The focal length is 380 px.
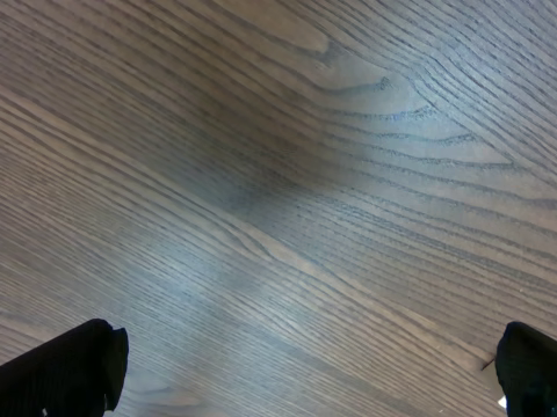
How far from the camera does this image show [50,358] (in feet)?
0.257

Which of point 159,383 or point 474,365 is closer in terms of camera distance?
point 474,365

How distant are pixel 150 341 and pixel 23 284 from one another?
102 millimetres

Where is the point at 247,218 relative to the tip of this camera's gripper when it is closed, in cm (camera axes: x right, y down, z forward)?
(-2.4, -2.7, 15.5)

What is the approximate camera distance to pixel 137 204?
255 millimetres

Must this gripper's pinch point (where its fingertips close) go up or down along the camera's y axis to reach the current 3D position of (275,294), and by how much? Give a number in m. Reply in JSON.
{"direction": "down", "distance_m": 0.028}

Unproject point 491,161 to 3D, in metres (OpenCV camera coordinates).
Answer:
(0.130, -0.029, 0.222)

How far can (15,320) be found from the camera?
301mm

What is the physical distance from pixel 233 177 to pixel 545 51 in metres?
0.193

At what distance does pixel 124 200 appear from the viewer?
0.254 meters

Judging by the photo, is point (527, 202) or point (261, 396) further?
point (261, 396)

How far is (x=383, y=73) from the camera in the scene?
0.211 meters

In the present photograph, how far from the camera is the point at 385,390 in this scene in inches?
11.53

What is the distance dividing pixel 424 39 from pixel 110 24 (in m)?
0.175

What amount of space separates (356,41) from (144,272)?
0.681ft

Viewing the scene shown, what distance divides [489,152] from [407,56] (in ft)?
0.251

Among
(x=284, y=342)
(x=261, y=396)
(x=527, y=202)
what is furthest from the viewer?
(x=261, y=396)

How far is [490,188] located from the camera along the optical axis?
228 millimetres

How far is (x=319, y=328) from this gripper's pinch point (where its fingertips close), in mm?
192

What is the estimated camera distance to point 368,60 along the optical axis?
0.209 metres

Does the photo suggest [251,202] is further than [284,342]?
No

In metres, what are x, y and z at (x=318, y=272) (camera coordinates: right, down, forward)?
(0.028, 0.045, 0.260)

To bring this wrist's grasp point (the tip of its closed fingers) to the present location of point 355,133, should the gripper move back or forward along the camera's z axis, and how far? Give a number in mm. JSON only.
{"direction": "forward", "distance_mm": 129}

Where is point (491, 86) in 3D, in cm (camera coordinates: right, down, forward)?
(12.2, -7.0, 20.8)

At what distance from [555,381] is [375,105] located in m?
0.177

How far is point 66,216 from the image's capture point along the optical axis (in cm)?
26.3

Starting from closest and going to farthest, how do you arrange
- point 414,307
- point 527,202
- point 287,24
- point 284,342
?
point 287,24, point 527,202, point 414,307, point 284,342
